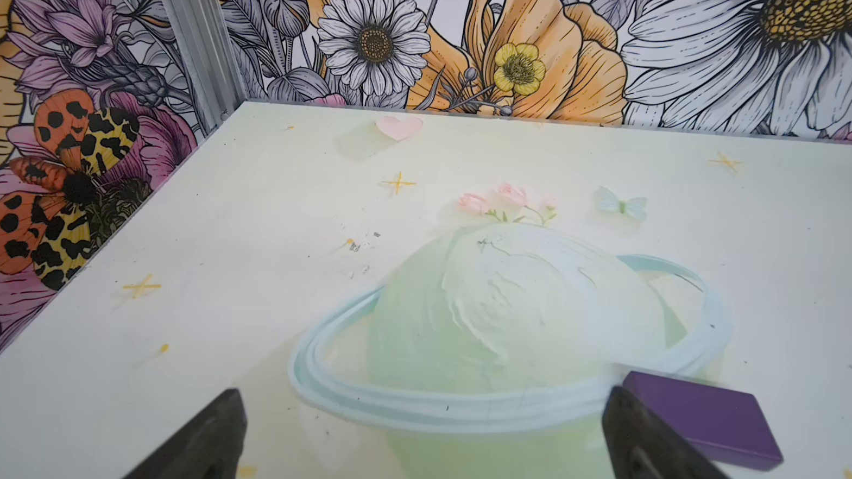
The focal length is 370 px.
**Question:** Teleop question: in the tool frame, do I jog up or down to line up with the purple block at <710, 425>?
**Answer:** Down

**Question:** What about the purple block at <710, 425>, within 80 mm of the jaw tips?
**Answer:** No

